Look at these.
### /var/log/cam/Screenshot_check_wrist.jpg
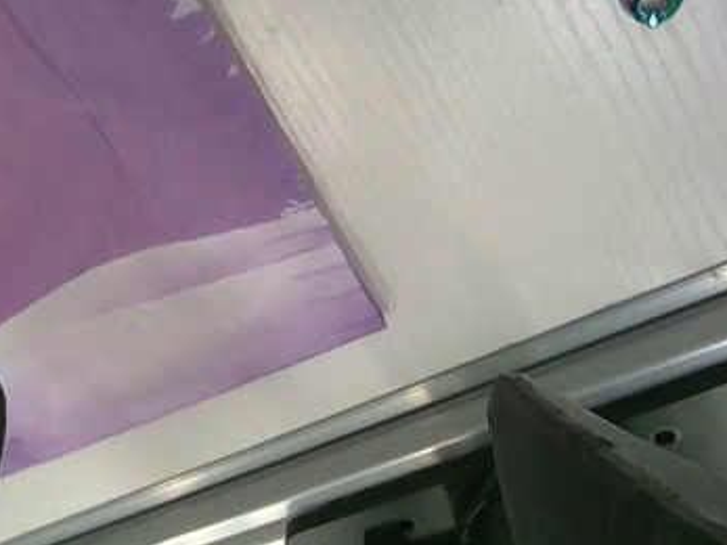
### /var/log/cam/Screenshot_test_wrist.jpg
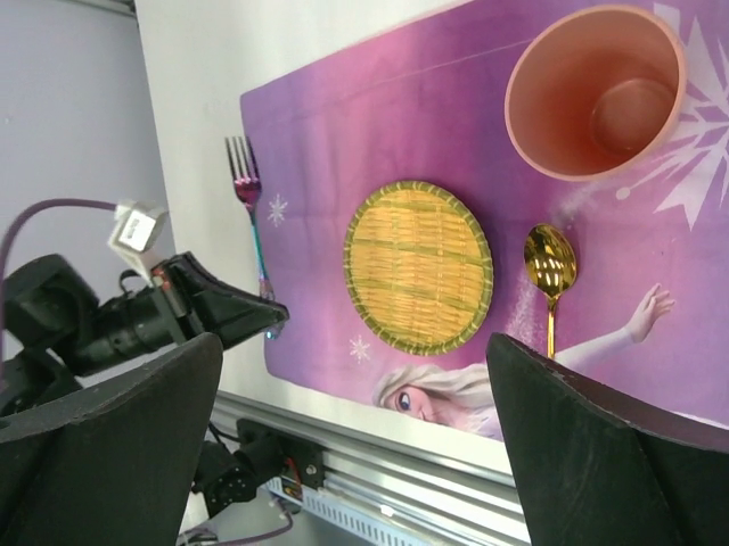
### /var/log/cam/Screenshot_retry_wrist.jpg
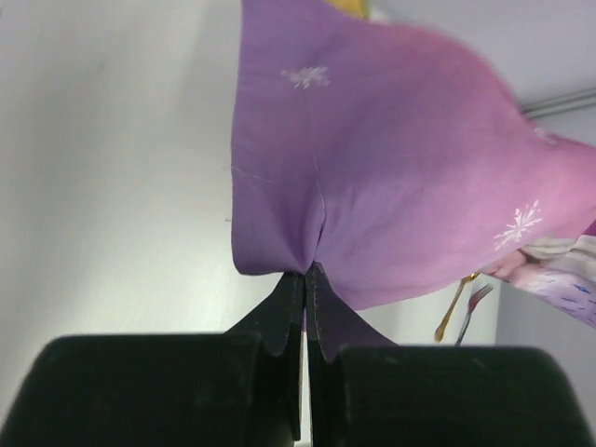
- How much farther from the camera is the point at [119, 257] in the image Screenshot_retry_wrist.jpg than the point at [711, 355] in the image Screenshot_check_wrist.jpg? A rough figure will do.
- 102 mm
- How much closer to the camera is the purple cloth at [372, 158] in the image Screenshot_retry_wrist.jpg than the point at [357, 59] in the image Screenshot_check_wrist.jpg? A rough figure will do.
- 42 mm
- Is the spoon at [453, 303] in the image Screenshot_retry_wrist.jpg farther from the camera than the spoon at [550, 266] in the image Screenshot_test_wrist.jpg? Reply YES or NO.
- YES
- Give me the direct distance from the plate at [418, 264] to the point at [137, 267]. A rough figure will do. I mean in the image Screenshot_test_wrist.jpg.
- 265 mm
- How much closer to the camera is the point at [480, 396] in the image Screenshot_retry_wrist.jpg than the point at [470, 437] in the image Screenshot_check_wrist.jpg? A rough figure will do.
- 277 mm
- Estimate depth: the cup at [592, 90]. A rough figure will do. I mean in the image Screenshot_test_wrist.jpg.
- 320 mm
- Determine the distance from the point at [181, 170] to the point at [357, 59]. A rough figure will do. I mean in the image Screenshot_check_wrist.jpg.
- 63 mm
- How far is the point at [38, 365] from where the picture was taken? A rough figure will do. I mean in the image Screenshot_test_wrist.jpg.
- 381 mm
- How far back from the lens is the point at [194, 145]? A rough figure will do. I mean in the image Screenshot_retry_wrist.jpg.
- 439 mm
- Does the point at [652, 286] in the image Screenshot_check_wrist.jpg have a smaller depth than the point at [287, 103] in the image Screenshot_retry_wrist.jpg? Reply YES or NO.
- NO
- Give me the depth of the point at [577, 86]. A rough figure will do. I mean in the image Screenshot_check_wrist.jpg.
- 241 mm
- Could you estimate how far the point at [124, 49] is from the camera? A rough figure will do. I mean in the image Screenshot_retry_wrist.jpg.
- 397 mm
